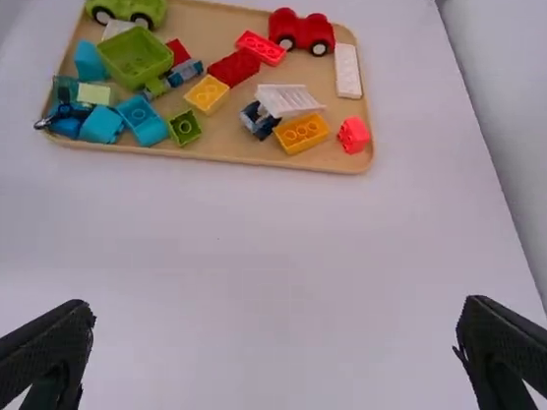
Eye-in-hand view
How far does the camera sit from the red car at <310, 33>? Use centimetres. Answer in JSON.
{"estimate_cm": 53.5}

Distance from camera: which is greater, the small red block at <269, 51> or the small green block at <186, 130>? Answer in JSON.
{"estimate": "small red block"}

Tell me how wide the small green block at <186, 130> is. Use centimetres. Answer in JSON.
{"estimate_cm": 3.4}

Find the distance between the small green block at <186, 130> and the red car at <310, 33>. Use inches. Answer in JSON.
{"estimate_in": 9.2}

